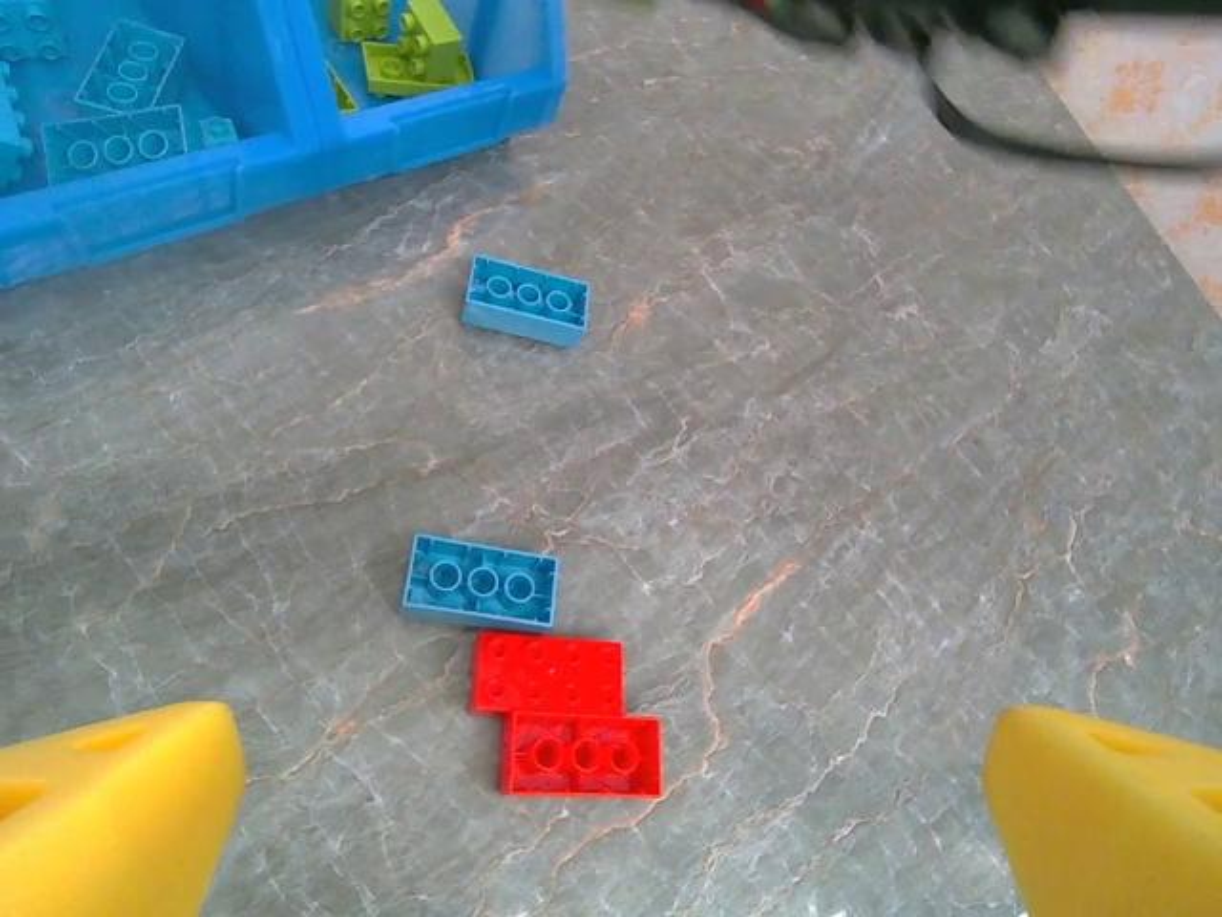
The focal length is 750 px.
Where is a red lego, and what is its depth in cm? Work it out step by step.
Pixel: (558, 755)
Edge pixels: (503, 753), (661, 758)
Size in pixels = √((661 − 503)² + (758 − 753)²) = 158 px
Physical size ≈ 6.6 cm
Distance = focal length × physical size ÷ size in pixels = 750 × 6.6 ÷ 158 = 31.3 cm
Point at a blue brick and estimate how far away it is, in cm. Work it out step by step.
Pixel: (464, 583)
Edge pixels: (408, 574), (555, 599)
Size in pixels = √((555 − 408)² + (599 − 574)²) = 149 px
Physical size ≈ 6.4 cm
Distance = focal length × physical size ÷ size in pixels = 750 × 6.4 ÷ 149 = 32.2 cm
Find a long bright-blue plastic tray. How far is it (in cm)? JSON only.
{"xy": [256, 52], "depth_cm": 32.6}
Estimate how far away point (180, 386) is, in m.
0.338
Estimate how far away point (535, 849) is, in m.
0.304
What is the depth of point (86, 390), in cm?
32.4
